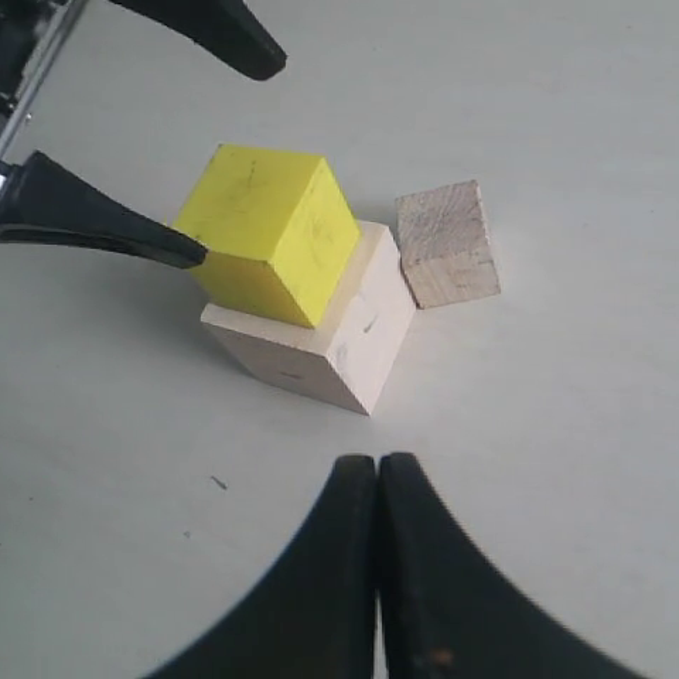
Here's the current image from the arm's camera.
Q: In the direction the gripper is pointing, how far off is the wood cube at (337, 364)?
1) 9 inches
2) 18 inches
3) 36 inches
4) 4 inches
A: 1) 9 inches
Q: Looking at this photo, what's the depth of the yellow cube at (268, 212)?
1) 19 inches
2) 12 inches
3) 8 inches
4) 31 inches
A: 2) 12 inches
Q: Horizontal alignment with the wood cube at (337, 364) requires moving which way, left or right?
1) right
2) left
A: 2) left
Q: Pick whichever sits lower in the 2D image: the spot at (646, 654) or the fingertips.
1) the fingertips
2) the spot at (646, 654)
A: 2) the spot at (646, 654)
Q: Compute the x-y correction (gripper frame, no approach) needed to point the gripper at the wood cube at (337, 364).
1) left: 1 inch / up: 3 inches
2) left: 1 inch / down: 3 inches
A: 2) left: 1 inch / down: 3 inches
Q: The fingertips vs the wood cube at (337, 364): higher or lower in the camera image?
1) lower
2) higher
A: 1) lower
